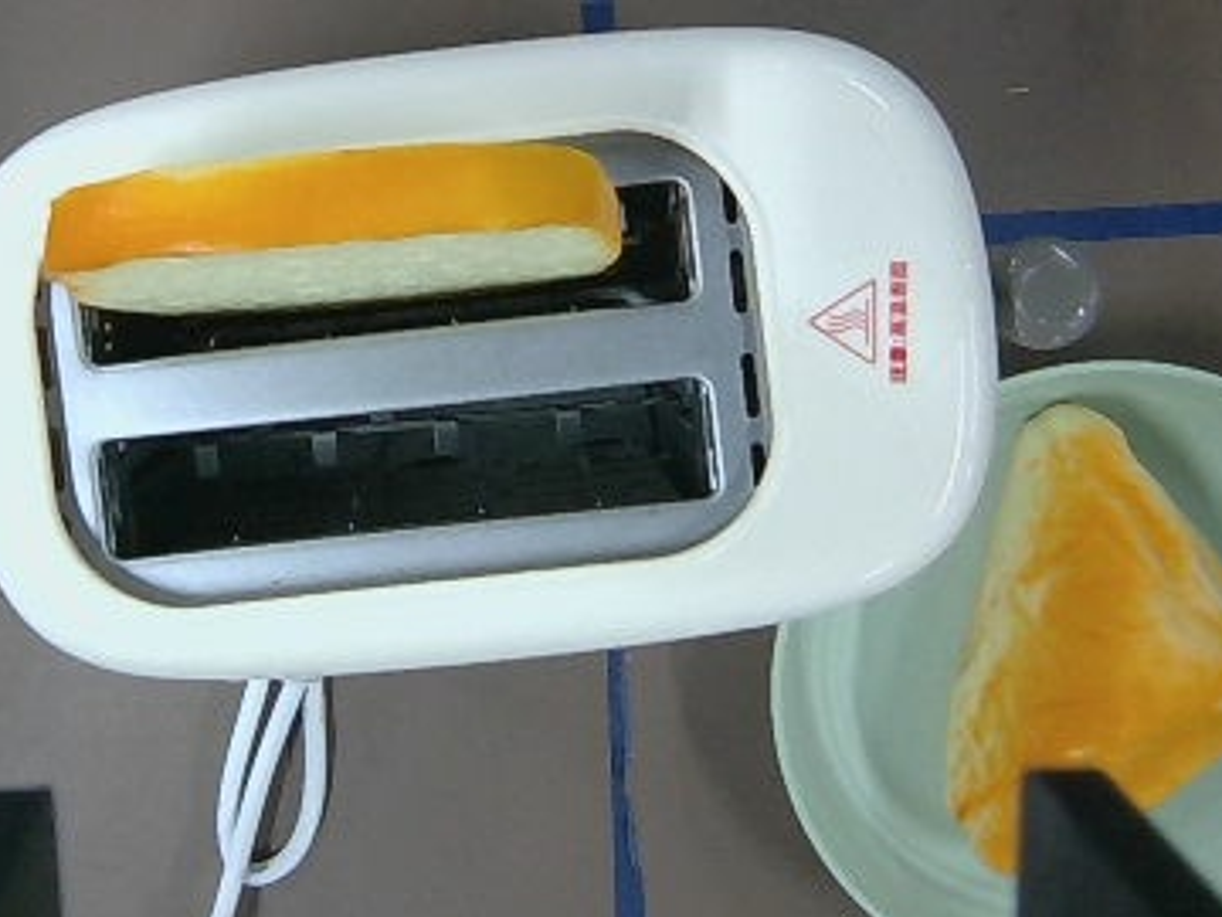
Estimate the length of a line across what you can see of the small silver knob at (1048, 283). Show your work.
Actual size ≈ 3.6 cm
Endpoints: (1048, 239), (1048, 351)
Size in the image = 351 − 239 = 112 px
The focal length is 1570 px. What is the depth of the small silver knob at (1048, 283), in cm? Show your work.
Distance from the camera = focal length × actual size ÷ size in the image = 1570 × 3.6 ÷ 112 = 50.5 cm
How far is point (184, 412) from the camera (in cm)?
33.4
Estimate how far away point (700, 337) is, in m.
0.33
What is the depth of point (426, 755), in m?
0.51
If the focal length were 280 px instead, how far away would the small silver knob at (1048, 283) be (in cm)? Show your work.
Distance from the camera = focal length × actual size ÷ size in the image = 280 × 3.6 ÷ 112 = 9.0 cm
